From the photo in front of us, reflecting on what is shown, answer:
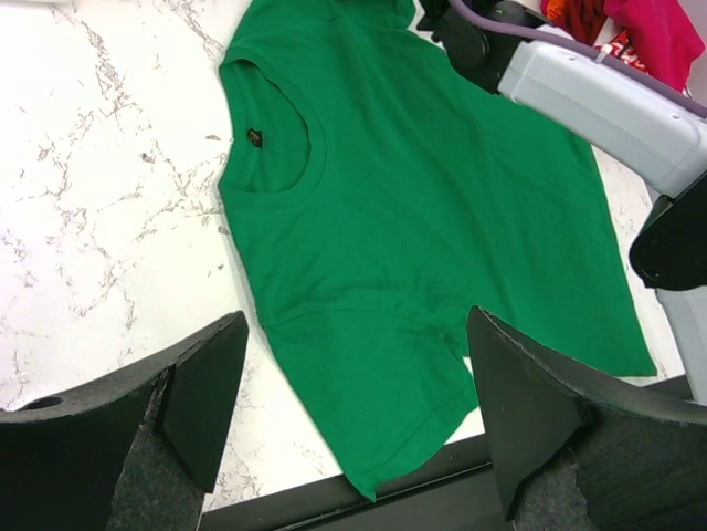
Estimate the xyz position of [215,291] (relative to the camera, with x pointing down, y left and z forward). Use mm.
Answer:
(20, 119, 358)

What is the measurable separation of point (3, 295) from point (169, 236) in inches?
4.54

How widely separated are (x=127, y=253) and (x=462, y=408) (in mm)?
338

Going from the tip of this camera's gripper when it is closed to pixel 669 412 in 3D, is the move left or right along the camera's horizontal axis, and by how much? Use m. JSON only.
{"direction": "right", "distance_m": 0.049}

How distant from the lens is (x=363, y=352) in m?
0.402

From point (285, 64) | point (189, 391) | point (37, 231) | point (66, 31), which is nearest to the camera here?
point (189, 391)

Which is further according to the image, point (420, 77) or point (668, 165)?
point (420, 77)

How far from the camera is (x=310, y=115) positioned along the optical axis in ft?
1.485

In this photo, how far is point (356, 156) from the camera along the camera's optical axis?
46.8cm

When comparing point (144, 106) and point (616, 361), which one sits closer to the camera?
point (144, 106)

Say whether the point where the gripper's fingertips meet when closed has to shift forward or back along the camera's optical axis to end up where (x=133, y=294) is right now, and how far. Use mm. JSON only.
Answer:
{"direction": "forward", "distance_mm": 178}

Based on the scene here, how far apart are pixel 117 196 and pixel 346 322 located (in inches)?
8.60

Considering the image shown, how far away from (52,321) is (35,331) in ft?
0.036

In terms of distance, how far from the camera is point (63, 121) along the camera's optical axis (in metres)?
0.340

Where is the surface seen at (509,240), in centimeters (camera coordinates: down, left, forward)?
(-3.4, -19.0, 54.6)

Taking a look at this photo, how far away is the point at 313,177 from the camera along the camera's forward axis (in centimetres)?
43.2

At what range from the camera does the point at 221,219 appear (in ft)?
1.241

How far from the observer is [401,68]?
21.52 inches

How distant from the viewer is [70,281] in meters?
0.310

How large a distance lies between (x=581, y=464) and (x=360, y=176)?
1.350 feet

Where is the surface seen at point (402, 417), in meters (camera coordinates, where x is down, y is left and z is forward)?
(0.140, -0.040, 0.403)

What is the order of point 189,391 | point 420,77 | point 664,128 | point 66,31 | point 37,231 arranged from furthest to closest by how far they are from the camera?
point 420,77 → point 66,31 → point 664,128 → point 37,231 → point 189,391

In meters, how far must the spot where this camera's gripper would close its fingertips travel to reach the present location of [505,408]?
0.058

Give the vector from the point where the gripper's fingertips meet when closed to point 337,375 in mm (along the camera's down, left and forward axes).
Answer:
(77, 18, 234)

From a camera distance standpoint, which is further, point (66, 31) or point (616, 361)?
point (616, 361)

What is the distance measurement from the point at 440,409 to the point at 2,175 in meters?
0.412

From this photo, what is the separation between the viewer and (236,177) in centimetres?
39.1
